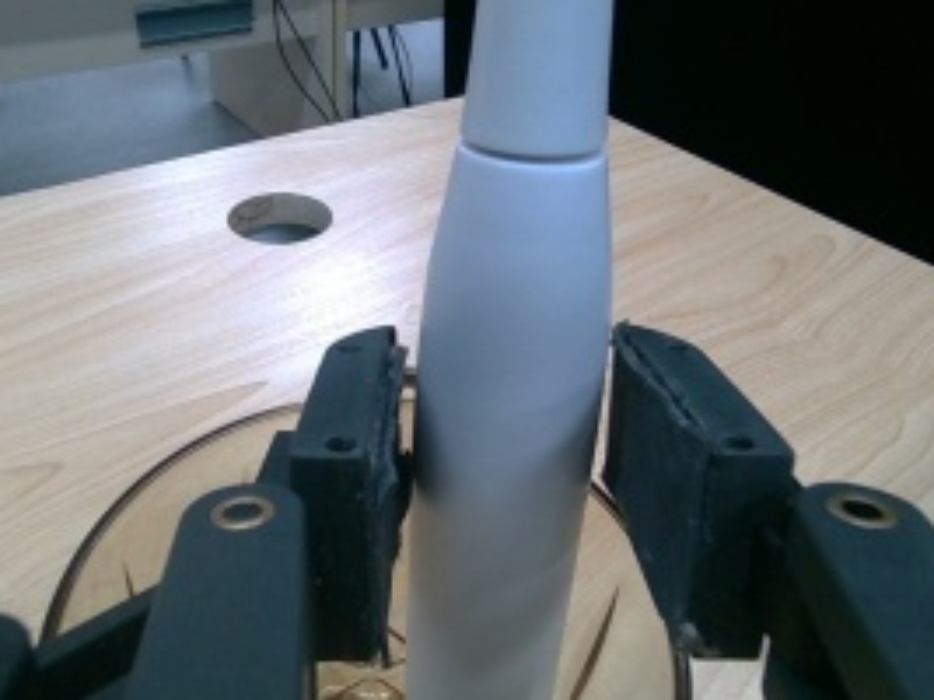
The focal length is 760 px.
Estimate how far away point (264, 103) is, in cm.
179.9
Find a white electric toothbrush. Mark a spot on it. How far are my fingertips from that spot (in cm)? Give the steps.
Where the fingertips would meet: at (491, 397), depth ≈ 11.4 cm
White electric toothbrush: at (515, 309), depth ≈ 8.6 cm
Ahead = object depth - fingertip depth = 8.6 - 11.4 = -2.8 cm
Right of the fingertips ≈ 0.0 cm
Down from the fingertips ≈ -1.2 cm
Straight-line distance = √(ahead² + right² + down²) = √((-2.8)² + 0.0² + (-1.2)²) = 3.0 cm
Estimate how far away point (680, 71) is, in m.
1.213
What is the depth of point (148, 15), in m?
1.283
